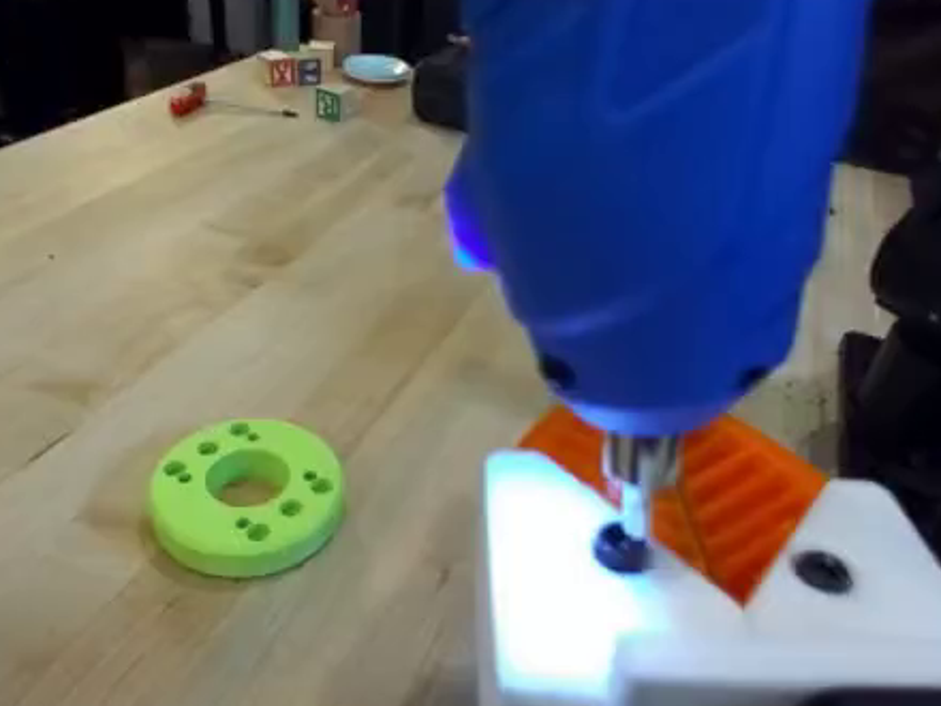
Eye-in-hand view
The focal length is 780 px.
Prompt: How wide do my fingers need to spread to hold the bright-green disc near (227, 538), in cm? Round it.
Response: 9 cm

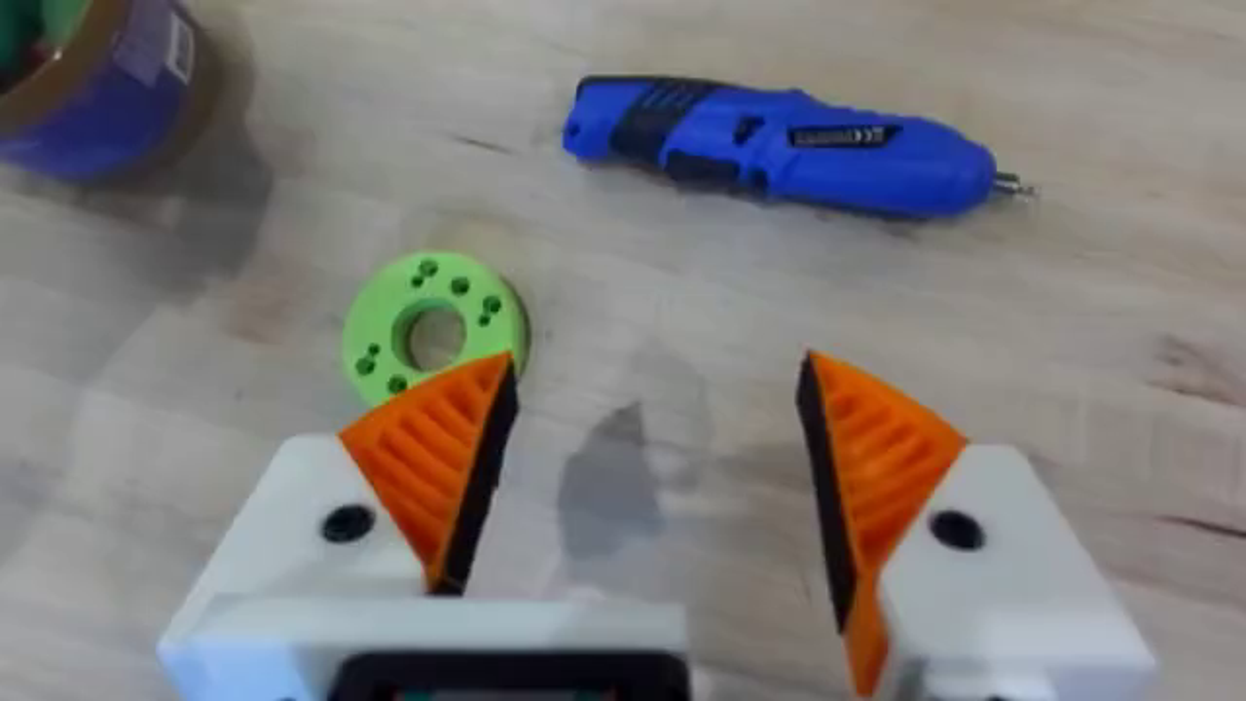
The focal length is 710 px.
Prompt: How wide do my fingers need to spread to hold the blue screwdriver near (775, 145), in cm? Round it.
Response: 5 cm

